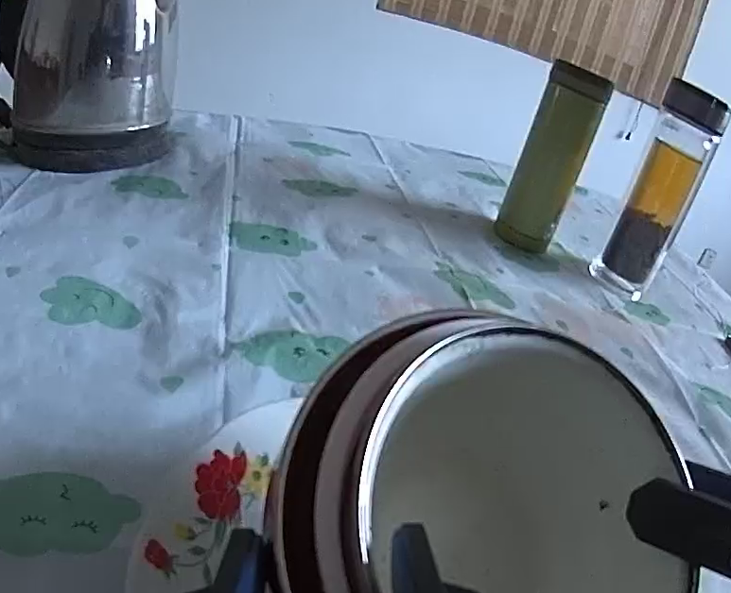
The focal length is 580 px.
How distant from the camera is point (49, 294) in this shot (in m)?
0.30

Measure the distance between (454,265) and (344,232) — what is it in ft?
0.30

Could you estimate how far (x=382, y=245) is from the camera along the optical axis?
1.491ft

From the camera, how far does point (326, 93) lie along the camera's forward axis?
68.57 inches

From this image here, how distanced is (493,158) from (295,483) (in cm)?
197.2

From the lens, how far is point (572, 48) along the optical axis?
180.1 centimetres

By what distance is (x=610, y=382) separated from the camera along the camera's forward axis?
0.527ft

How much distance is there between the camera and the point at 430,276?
16.90 inches

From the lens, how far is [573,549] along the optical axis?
159 mm

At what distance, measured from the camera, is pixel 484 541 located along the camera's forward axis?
16.6 centimetres

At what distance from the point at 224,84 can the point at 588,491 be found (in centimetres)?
173.7

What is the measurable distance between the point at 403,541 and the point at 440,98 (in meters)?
1.87

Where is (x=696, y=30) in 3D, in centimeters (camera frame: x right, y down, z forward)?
(124.9, -106.7, 178.0)

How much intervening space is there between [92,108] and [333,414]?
1.454 feet

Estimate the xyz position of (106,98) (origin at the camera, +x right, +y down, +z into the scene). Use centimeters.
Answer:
(-22.2, -18.3, 45.5)

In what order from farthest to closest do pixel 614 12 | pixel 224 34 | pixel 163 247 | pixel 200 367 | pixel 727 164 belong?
pixel 727 164 > pixel 614 12 > pixel 224 34 > pixel 163 247 > pixel 200 367

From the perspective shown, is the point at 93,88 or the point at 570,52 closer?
the point at 93,88

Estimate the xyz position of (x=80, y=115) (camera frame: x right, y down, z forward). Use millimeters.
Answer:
(-243, -168, 448)

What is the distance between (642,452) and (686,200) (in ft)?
1.40

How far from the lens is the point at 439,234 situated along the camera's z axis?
50.9 cm

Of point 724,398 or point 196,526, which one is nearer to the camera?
point 196,526

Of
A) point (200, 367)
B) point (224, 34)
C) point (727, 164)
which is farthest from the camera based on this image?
point (727, 164)

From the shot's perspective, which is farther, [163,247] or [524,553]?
[163,247]
